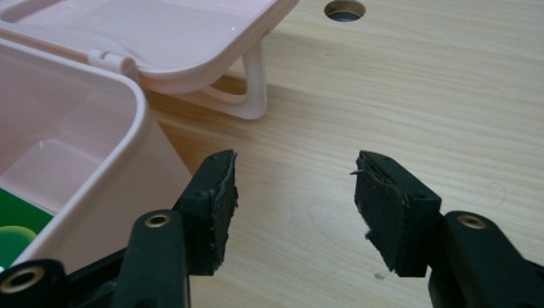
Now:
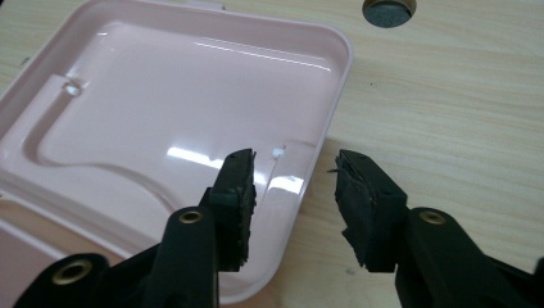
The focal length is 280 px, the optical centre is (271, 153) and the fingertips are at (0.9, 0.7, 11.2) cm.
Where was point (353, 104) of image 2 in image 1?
[310, 67]
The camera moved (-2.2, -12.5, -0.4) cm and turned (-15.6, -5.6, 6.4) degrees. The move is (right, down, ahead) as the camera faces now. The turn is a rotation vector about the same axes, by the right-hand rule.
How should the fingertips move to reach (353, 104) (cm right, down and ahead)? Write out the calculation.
In image 1: (310, 67)
Lens distortion: small
Without the rotation = (310, 67) rotated by (15.6, 5.6, -6.4) degrees = (330, -36)
Parallax in y = -36 − 104 = -140 px
Pixels from centre = -36 − 153 = -189 px
Depth = (focal length × move down − pixels from centre × move ahead) ÷ parallax = (280 × (-12.5) − (-189) × (-0.4)) ÷ (-140) = (-3500 − 75.6) ÷ (-140) = -3575.6 ÷ (-140) = 25.5 cm
Right of the camera = (x − centre x) × depth ÷ focal length = (353 − 271) × 25.5 ÷ 280 = 7.5 cm
Down from the camera = (y − centre y) × depth ÷ focal length = (104 − 153) × 25.5 ÷ 280 = -4.5 cm
Offset = (right, down, depth) − fingertips = (7.5, -4.5, 25.5) − (0.9, 0.7, 11.2) = (6.6, -5.2, 14.3) cm
Between the fingers? no
